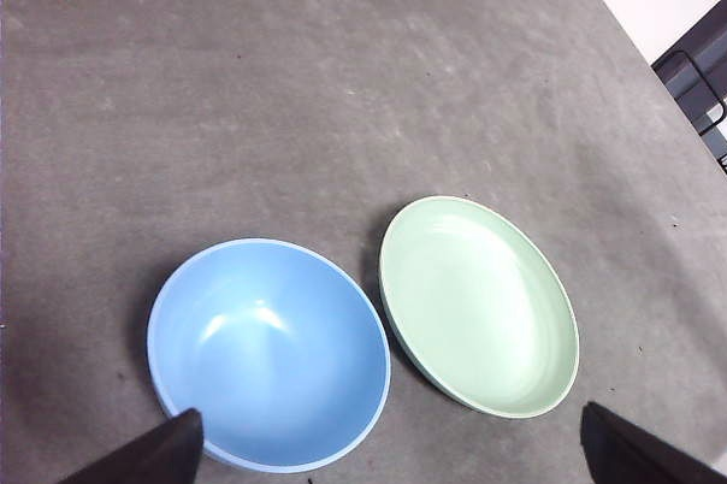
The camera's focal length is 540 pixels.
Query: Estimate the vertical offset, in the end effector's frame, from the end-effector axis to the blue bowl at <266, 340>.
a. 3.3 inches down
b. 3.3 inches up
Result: a
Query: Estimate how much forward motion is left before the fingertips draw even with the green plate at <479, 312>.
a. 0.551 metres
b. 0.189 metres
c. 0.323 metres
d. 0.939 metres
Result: c
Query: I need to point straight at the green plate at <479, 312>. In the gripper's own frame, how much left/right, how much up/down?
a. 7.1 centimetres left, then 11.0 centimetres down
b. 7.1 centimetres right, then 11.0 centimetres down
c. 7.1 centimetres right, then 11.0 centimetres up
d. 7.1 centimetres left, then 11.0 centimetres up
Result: b
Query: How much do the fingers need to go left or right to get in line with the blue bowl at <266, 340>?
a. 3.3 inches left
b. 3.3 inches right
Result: a
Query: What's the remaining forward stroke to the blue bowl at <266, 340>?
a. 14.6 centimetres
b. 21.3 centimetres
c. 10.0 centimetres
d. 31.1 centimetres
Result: b
